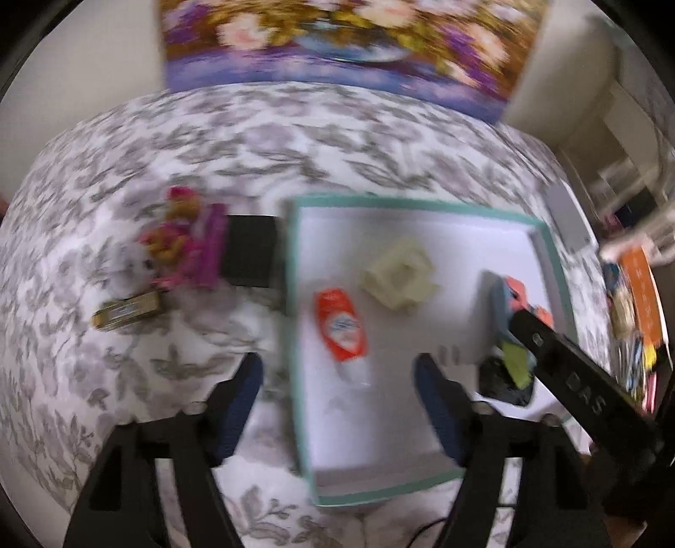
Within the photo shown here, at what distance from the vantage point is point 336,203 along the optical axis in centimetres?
20.8

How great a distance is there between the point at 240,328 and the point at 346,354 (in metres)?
0.085

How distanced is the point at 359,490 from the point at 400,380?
0.094m

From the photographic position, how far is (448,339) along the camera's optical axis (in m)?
0.203

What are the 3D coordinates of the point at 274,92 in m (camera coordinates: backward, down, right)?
(-0.290, -0.288, -0.090)

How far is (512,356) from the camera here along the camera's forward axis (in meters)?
0.171

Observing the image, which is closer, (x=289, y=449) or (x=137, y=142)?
(x=289, y=449)

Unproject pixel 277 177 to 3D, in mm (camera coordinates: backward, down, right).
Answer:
(-236, -111, -58)

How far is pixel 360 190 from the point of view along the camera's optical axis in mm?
241

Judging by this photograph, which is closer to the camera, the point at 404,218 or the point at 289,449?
the point at 289,449

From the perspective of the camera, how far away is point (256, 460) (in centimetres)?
16.0

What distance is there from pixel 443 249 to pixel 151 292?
260 millimetres

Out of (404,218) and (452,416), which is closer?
(452,416)

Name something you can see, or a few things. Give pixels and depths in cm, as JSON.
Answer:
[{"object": "floral counter", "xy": [210, 160], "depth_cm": 23.8}, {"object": "orange tube", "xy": [341, 324], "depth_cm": 17.7}]

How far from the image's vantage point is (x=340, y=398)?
181 millimetres

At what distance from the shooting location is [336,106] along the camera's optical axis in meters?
0.287

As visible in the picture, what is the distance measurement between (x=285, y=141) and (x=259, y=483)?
32.8 centimetres

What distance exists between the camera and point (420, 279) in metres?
0.190
